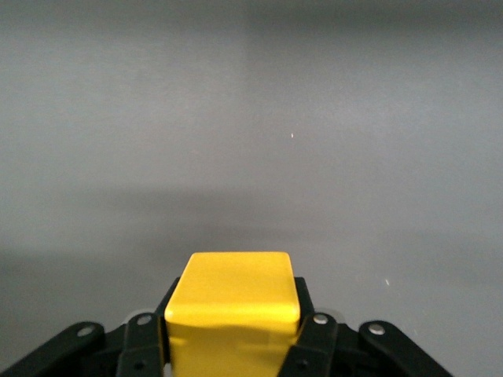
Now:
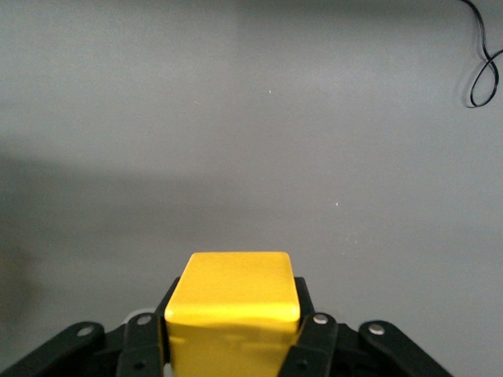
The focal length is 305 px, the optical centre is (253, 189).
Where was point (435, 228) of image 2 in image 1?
out of view
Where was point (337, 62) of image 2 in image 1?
[384, 92]
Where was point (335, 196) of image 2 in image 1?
[385, 270]
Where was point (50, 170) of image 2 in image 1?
[17, 238]
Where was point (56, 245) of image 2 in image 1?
[26, 329]
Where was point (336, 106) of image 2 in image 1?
[384, 150]
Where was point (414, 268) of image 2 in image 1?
out of view
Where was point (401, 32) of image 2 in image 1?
[474, 47]
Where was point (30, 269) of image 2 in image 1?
out of view
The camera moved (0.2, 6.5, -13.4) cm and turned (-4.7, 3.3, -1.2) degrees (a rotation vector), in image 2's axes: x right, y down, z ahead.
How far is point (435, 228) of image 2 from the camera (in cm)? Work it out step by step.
Match in image 1: out of view, so can't triangulate
Depth by eye: about 56.3 cm
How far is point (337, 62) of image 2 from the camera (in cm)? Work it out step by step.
Match in image 1: (384, 92)
Lens distortion: small
Corrected for the turn = (384, 92) rotated by (4.7, -3.3, 1.2) degrees = (369, 69)
Parallax in x = 369 - 337 = 32 px
Pixels from centre = 369 - 253 = 116 px
Depth = (focal length * move right - pixels from centre * move ahead) / parallax = (305 * 0.2 - 116 * (-13.4)) / 32 = (61 - (-1554.4)) / 32 = 1615.4 / 32 = 50.5 cm
